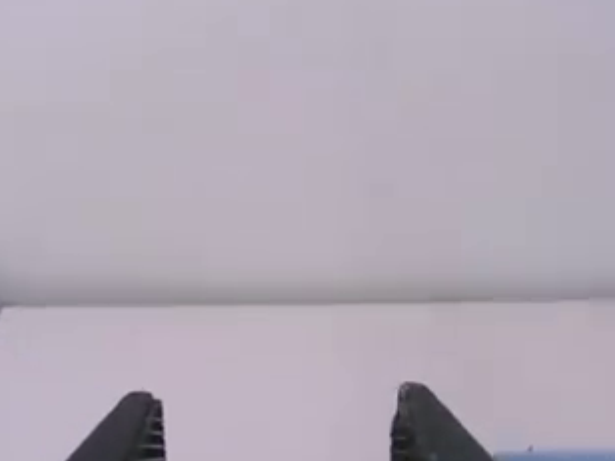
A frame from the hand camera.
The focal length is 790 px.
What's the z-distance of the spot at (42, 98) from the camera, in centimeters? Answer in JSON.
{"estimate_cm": 58.3}
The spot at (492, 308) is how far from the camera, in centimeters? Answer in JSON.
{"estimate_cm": 65.2}
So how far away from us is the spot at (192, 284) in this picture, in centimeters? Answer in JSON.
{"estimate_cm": 66.0}
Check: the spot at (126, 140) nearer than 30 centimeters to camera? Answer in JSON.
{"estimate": false}
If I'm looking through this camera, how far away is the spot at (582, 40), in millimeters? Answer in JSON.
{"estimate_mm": 582}
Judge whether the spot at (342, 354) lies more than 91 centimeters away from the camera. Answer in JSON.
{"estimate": false}
